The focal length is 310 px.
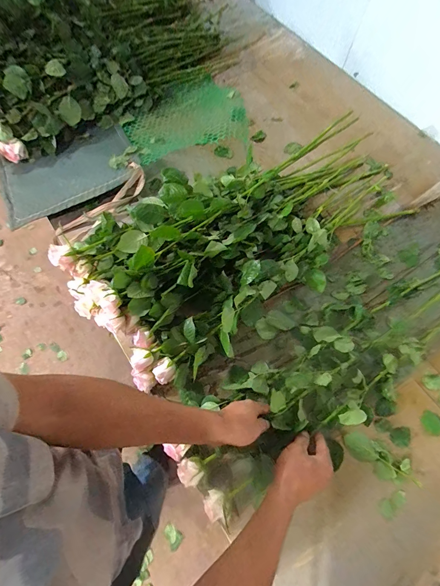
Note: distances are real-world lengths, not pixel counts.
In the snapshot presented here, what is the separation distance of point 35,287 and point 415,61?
5.427 feet

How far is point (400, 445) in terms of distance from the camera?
1.831 ft

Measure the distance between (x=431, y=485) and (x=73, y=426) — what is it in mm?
595

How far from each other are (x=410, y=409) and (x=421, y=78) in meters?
1.05

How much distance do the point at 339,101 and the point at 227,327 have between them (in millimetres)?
762

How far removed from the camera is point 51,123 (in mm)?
717

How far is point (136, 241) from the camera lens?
23.31 inches

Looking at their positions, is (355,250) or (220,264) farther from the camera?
(355,250)

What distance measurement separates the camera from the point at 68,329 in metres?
1.35

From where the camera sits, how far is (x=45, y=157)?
736mm

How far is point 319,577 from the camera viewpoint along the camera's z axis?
18.89 inches

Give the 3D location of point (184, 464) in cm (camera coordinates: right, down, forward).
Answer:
(-5.9, 28.6, 50.8)

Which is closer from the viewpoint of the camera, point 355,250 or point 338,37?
point 355,250

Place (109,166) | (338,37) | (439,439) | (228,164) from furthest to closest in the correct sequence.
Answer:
(338,37) → (228,164) → (109,166) → (439,439)

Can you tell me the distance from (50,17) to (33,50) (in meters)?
0.08

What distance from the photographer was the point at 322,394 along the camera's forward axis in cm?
58.4

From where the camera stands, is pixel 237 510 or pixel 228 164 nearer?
pixel 237 510

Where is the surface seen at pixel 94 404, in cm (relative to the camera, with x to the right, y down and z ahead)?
(-14.5, 13.0, 35.2)

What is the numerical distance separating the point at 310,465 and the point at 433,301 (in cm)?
44.3

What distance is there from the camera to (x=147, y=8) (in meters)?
0.85

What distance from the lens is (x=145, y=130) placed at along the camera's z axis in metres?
0.81

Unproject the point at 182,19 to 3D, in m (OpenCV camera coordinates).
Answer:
(-0.112, -0.804, 0.905)

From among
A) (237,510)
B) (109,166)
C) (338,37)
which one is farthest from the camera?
(338,37)
